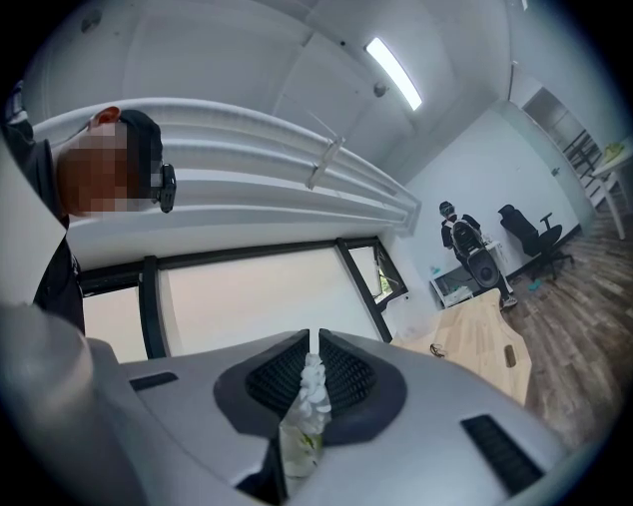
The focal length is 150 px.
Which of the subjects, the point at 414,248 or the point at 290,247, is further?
the point at 414,248

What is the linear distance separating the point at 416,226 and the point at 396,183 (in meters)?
1.27

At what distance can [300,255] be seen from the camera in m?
1.35

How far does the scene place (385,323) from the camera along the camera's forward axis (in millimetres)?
1324

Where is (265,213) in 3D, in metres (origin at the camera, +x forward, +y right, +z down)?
(0.946, -0.338, -0.263)

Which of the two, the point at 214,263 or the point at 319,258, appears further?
the point at 319,258

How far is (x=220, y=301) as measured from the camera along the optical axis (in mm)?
843

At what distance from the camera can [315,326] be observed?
42.85 inches

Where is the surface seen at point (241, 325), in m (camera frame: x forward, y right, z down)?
(0.840, -0.478, 0.461)

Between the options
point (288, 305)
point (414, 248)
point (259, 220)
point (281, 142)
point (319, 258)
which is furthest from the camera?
point (414, 248)

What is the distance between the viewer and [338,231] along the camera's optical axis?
145.6 centimetres

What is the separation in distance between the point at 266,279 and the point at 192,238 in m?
0.57

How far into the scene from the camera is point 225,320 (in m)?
0.81

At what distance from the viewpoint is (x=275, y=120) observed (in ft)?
1.88

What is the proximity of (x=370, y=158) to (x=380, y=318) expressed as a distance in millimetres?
2549

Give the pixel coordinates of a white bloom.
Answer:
(312, 383)

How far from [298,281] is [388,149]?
9.099 feet

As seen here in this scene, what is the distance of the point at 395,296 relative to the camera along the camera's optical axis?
1.70m
